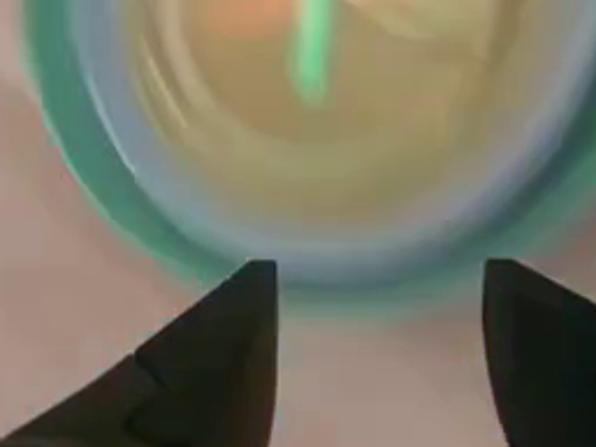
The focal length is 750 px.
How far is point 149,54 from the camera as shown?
28.4 cm

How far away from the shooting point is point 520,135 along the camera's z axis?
211mm

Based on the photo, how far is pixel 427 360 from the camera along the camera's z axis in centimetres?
28.5

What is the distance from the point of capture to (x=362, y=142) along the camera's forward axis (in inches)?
9.57

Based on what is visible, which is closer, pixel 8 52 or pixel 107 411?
pixel 107 411

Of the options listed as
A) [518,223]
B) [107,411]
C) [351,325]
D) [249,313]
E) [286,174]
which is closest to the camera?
[107,411]

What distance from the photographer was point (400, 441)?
0.29 meters

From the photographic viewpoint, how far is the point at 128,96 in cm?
28.8

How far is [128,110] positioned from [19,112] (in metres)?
0.14

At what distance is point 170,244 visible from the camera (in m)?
0.28

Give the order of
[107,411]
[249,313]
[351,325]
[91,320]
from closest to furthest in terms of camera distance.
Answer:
[107,411], [249,313], [351,325], [91,320]

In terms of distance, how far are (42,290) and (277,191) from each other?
195 millimetres

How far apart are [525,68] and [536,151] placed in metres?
0.03

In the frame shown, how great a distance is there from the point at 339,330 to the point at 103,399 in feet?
0.80

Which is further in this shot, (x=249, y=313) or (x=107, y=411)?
(x=249, y=313)

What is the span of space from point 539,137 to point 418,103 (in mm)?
40

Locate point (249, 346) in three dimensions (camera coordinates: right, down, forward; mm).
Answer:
(-5, 13, 79)

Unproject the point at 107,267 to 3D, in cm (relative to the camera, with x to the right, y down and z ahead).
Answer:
(-9.4, 2.1, 37.2)

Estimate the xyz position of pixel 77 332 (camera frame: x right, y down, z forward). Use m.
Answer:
(-0.112, 0.055, 0.386)

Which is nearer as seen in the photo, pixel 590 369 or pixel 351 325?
pixel 590 369

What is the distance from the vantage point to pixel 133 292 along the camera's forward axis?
1.193 feet

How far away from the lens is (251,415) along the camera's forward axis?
8.3cm
